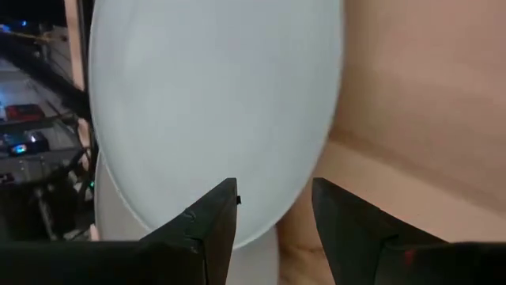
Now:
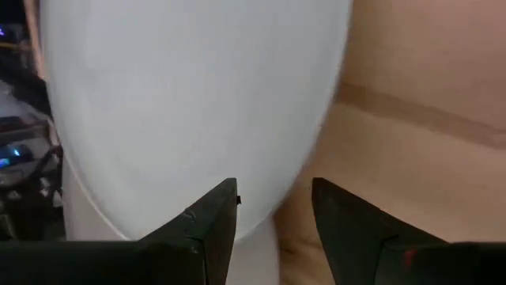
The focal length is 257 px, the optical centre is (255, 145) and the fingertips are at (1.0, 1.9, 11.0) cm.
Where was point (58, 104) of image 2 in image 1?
[97, 112]
